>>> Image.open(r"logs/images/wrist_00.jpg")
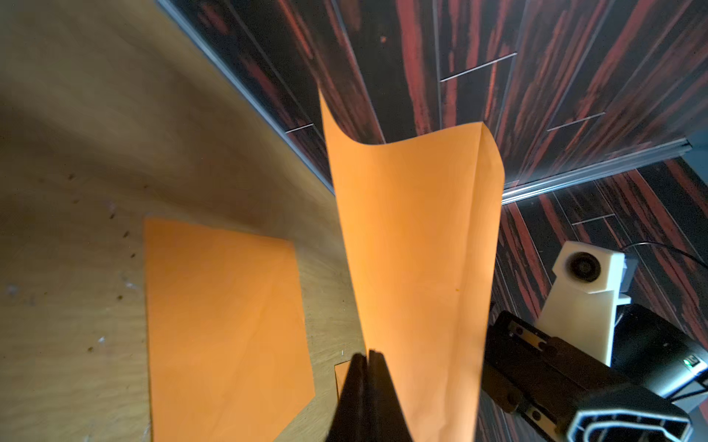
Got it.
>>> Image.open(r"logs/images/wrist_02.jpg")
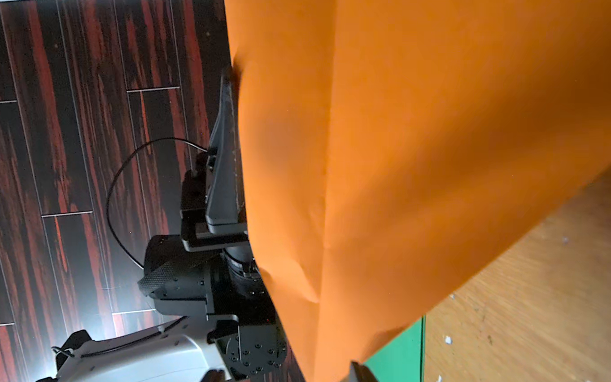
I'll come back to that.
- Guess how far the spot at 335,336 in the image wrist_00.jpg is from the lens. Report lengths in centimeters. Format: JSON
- {"estimate_cm": 41.6}
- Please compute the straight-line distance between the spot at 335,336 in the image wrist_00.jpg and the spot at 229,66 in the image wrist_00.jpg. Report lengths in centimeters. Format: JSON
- {"estimate_cm": 40.0}
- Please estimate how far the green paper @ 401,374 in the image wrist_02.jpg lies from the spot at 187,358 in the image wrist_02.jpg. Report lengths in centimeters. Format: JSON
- {"estimate_cm": 18.1}
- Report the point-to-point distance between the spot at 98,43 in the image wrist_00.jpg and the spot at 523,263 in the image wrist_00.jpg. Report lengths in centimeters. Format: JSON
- {"estimate_cm": 89.7}
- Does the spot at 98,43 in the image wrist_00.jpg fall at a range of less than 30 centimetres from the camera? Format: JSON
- {"estimate": true}
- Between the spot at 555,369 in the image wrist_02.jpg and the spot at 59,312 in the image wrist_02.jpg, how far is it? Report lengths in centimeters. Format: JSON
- {"estimate_cm": 89.9}
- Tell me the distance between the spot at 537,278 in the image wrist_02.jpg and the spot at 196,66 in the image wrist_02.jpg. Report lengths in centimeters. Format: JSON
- {"estimate_cm": 66.7}
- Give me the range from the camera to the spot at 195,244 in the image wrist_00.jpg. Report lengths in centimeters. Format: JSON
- {"estimate_cm": 20.8}
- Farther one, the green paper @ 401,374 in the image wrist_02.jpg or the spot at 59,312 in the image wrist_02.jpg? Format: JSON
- {"estimate": "spot at 59,312 in the image wrist_02.jpg"}
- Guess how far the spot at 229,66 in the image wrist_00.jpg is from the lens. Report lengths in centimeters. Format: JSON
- {"estimate_cm": 31.9}
